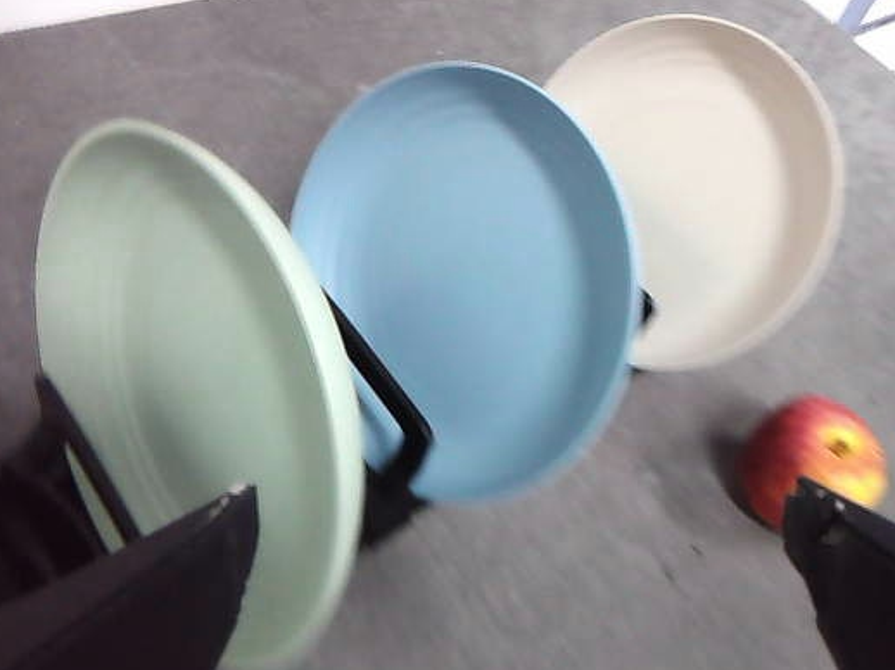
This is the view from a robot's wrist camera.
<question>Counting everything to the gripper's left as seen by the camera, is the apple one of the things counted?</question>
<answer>no</answer>
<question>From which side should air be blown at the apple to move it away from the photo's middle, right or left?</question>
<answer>left</answer>
